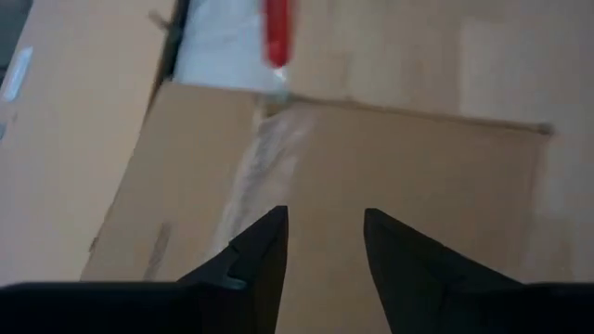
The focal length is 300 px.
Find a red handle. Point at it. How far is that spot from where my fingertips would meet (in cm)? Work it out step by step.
Where the fingertips would meet: pixel (326, 222), depth ~ 11.0 cm
Red handle: pixel (273, 23), depth ~ 20.5 cm
Ahead = object depth - fingertip depth = 20.5 - 11.0 = 9.5 cm
Right of the fingertips ~ -2.8 cm
Down from the fingertips ~ -11.9 cm
Total distance = sqrt(ahead**2 + right**2 + down**2) = sqrt(9.5**2 + (-2.8)**2 + (-11.9)**2) = 15.5 cm
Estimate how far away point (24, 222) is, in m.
0.651
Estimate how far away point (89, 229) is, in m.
0.554
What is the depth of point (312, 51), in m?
0.448
